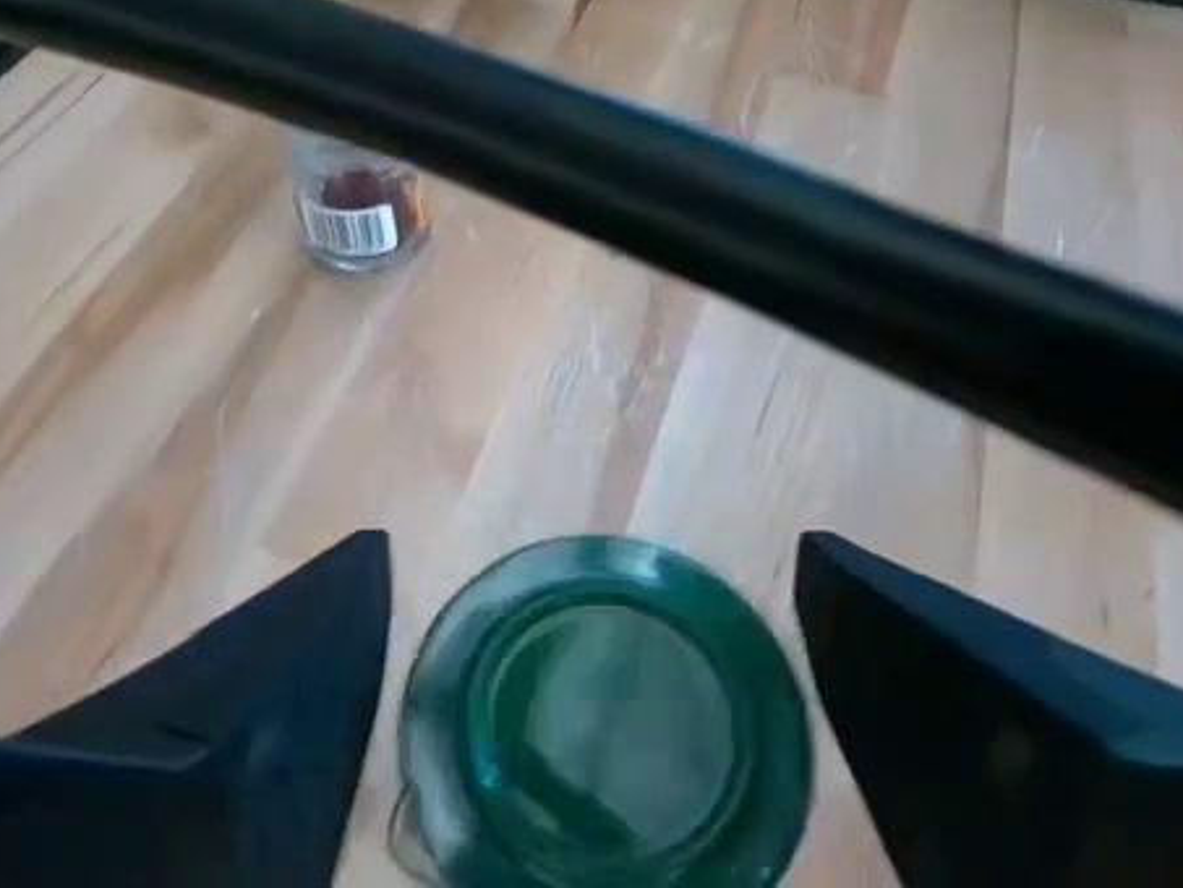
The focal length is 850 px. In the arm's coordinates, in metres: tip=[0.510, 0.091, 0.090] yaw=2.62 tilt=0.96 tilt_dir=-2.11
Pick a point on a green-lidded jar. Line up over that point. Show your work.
Green-lidded jar: at (601, 711)
Where the gripper would land: (599, 565)
Gap right in the image ≈ -0.002 m
Gap up in the image ≈ -0.022 m
Image right, in the arm's axes = (cos(yaw), sin(yaw)) = (cos(2.62), sin(2.62)) = (-0.867, 0.498)
Image up, in the arm's axes = (-sin(yaw), cos(yaw)) = (-0.498, -0.867)
Move = gap right × image right + gap up × image up = -0.002 × (-0.867, 0.498) + (-0.022) × (-0.498, -0.867) = (0.013, 0.018) m
New position = tip + move = (0.510, 0.091) + (0.013, 0.018) = (0.523, 0.109) m
Distance to move = √(0.013² + 0.018²) = 0.022 m
Lined up already (within 0.02 m)? 0.022 ≥ 0.02, so no
